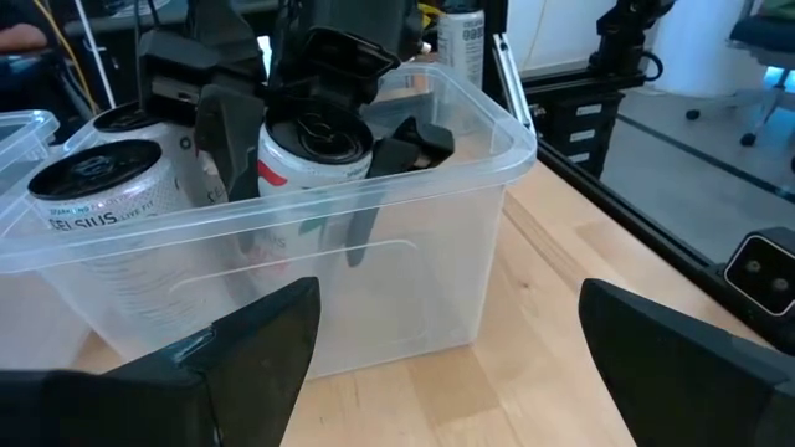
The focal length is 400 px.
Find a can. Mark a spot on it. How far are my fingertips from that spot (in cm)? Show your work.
Where the fingertips would meet: at (438, 297), depth ≈ 11.0 cm
Can: at (462, 25), depth ≈ 49.6 cm
Forward = object depth − fingertip depth = 49.6 − 11.0 = 38.6 cm
Right of the fingertips ≈ 6.6 cm
Down from the fingertips ≈ -27.0 cm
Straight-line distance = √(forward² + right² + down²) = √(38.6² + 6.6² + (-27.0)²) = 47.6 cm
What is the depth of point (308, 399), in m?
0.25
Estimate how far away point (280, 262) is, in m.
0.19
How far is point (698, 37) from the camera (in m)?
2.26
